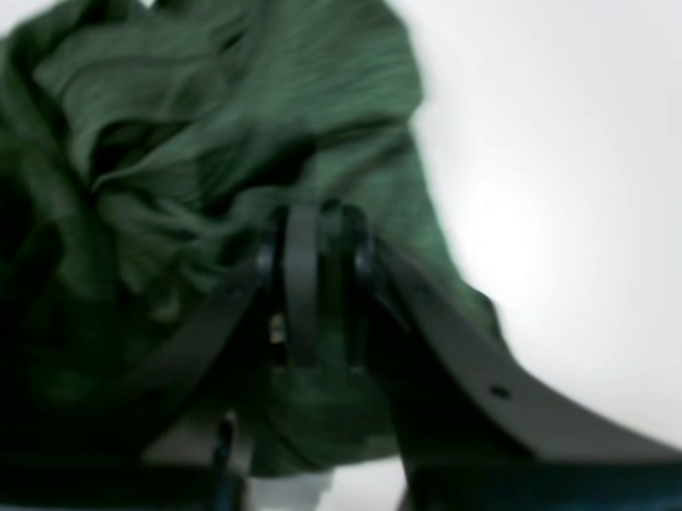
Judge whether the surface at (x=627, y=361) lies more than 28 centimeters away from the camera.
no
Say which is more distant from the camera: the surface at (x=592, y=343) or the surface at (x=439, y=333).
the surface at (x=592, y=343)
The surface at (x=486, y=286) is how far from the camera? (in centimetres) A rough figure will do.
~15 centimeters
